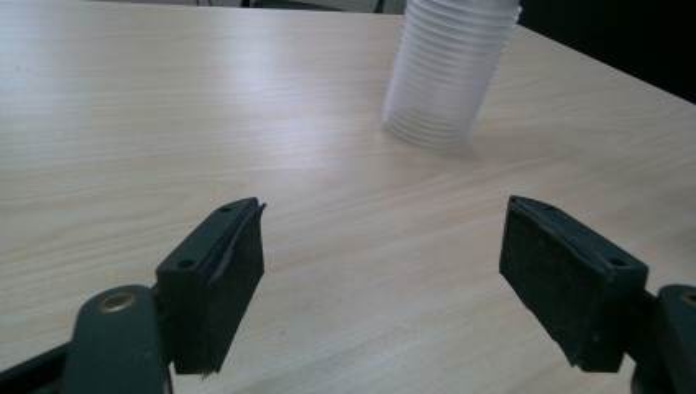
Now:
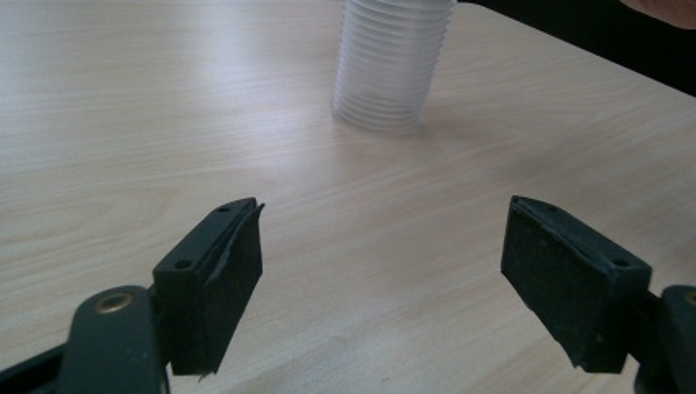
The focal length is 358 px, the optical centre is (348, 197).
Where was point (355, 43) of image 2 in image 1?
[411, 61]
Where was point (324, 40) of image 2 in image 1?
[368, 53]
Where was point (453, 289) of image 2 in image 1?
[503, 295]
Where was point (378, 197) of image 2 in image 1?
[428, 206]
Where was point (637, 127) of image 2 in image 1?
[679, 149]
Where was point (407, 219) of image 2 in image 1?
[457, 227]
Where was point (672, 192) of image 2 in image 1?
out of view
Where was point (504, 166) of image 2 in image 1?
[546, 182]
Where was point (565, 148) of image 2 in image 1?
[605, 167]
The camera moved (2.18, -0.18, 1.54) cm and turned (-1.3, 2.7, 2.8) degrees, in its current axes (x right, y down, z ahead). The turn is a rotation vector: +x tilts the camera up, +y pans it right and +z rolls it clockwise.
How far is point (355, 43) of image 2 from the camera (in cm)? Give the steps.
Match in image 1: (411, 61)
Lens distortion: small
Without the rotation = (411, 61) rotated by (1.3, -2.7, -2.8) degrees = (387, 50)
Disparity in x = 387 - 355 = 32 px
Pixels from centre = 387 - 348 = 39 px
Depth = (focal length × move right - pixels from centre × move ahead) / disparity = (358 × 2.18 - 39 × 1.54) / 32 = (780.44 - 60.06) / 32 = 720.38 / 32 = 22.5 cm
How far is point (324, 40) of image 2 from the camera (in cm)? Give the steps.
Match in image 1: (368, 53)
Lens distortion: small
Without the rotation = (368, 53) rotated by (1.3, -2.7, -2.8) degrees = (344, 43)
Disparity in x = 344 - 324 = 20 px
Pixels from centre = 344 - 348 = -4 px
Depth = (focal length × move right - pixels from centre × move ahead) / disparity = (358 × 2.18 - (-4) × 1.54) / 20 = (780.44 - (-6.16)) / 20 = 786.6 / 20 = 39.3 cm
